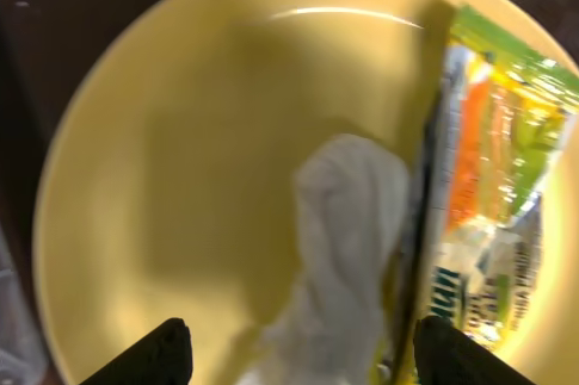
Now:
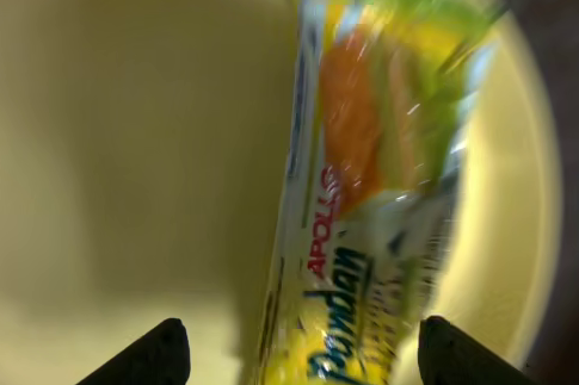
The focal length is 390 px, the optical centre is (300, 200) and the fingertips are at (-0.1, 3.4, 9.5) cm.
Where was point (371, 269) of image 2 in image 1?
[465, 286]
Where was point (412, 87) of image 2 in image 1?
[513, 134]
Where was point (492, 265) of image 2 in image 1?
[573, 312]
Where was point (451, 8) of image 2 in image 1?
[563, 80]
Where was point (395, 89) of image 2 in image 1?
[499, 134]
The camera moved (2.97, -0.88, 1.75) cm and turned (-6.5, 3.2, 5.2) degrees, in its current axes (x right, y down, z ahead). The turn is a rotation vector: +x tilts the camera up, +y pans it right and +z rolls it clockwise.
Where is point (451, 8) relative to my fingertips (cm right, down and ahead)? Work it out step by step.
Match in image 1: (563, 80)
Lens distortion: small
With the camera's turn undone = (563, 80) rotated by (6.5, -3.2, -5.2) degrees = (530, 12)
Shift in x = 530 − 451 = 79 px
Pixels from centre = 530 − 300 = 230 px
Depth = (focal length × move right − pixels from centre × move ahead) / shift = (390 × 2.97 − 230 × 1.75) / 79 = (1158.3 − 402.5) / 79 = 755.8 / 79 = 9.6 cm
Right of the camera = (x − centre x) × depth / focal length = (451 − 300) × 9.6 / 390 = 3.7 cm
Down from the camera = (y − centre y) × depth / focal length = (8 − 200) × 9.6 / 390 = -4.7 cm
Offset = (right, down, depth) − fingertips = (3.7, -4.7, 9.6) − (-0.1, 3.4, 9.5) = (3.8, -8.1, 0.1) cm
Between the fingers? no
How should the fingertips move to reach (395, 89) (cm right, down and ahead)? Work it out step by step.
Match in image 1: (499, 134)
Lens distortion: small
With the camera's turn undone = (499, 134) rotated by (6.5, -3.2, -5.2) degrees = (469, 73)
Shift in x = 469 − 395 = 74 px
Pixels from centre = 469 − 300 = 169 px
Depth = (focal length × move right − pixels from centre × move ahead) / shift = (390 × 2.97 − 169 × 1.75) / 74 = (1158.3 − 295.75) / 74 = 862.55 / 74 = 11.7 cm
Right of the camera = (x − centre x) × depth / focal length = (395 − 300) × 11.7 / 390 = 2.9 cm
Down from the camera = (y − centre y) × depth / focal length = (89 − 200) × 11.7 / 390 = -3.3 cm
Offset = (right, down, depth) − fingertips = (2.9, -3.3, 11.7) − (-0.1, 3.4, 9.5) = (3.0, -6.7, 2.2) cm
Between the fingers? no
